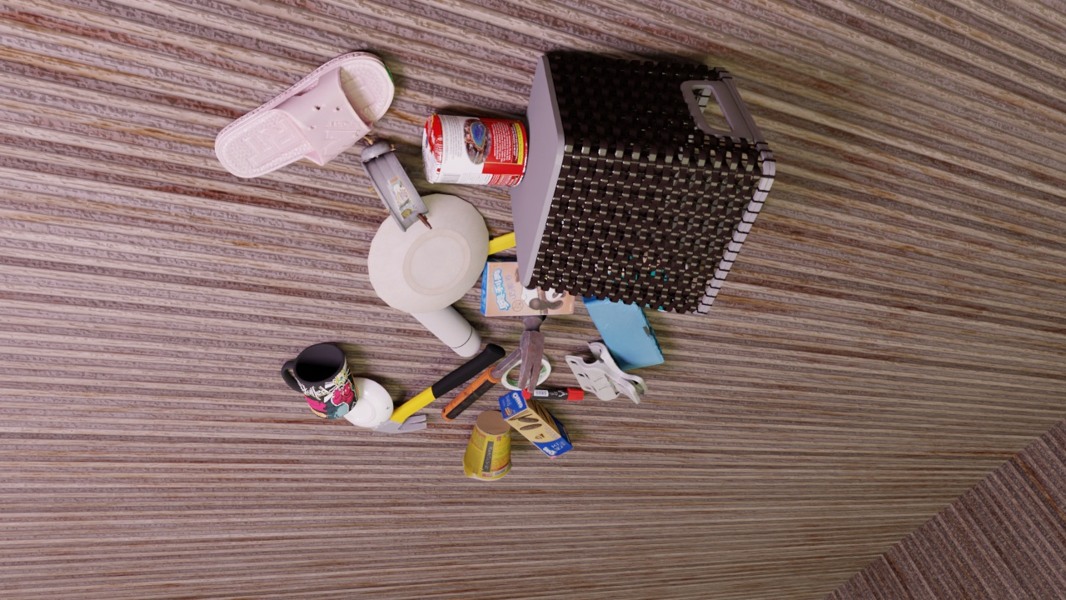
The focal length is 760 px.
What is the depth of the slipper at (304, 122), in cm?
91.6
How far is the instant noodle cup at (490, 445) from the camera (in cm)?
149.5
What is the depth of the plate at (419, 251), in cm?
110.3
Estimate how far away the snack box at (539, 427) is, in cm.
151.4
